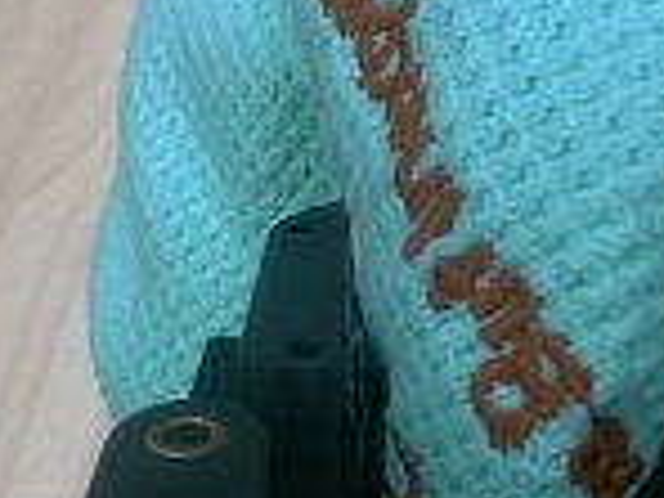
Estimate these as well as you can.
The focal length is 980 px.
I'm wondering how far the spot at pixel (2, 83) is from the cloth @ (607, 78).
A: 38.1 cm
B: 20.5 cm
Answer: B: 20.5 cm
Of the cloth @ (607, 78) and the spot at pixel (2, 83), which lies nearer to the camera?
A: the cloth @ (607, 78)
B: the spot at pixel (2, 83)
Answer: A: the cloth @ (607, 78)
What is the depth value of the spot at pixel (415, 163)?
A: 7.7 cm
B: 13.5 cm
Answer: A: 7.7 cm
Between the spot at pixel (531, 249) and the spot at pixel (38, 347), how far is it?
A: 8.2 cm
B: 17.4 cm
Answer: B: 17.4 cm
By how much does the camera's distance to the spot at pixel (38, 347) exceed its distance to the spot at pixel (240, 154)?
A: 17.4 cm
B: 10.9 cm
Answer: B: 10.9 cm
